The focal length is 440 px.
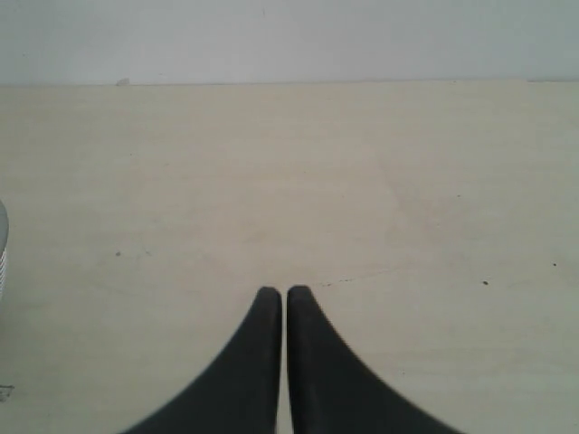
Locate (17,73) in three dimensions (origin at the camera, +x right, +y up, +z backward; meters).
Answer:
(-0.389, 0.179, -0.647)

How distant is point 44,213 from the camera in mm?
416

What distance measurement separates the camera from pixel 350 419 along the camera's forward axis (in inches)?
2.52

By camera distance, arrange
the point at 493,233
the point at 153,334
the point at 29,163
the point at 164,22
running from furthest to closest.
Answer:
the point at 164,22
the point at 29,163
the point at 493,233
the point at 153,334

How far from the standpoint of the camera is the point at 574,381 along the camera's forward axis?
0.282 meters

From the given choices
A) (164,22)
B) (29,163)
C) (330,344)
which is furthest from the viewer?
(164,22)

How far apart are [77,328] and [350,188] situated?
0.269 meters

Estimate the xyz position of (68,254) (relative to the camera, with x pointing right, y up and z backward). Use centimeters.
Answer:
(-18.3, -4.7, -37.3)

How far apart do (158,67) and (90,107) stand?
0.368 feet

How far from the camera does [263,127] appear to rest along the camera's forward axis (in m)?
0.552

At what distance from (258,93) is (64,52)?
0.902 feet

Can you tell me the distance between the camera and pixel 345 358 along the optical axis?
0.080m

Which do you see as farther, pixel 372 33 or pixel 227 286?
pixel 372 33

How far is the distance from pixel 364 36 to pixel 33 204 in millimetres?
459

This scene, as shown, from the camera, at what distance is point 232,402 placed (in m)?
0.067

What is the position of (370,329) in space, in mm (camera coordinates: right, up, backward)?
(58, -92, -313)

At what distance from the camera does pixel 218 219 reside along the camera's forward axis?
410mm

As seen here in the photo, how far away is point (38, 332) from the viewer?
1.023 feet

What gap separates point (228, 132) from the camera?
1.778ft

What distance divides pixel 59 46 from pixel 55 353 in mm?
480

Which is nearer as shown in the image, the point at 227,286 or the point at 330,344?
the point at 330,344

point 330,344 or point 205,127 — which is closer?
point 330,344

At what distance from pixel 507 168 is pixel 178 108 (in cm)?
40.5
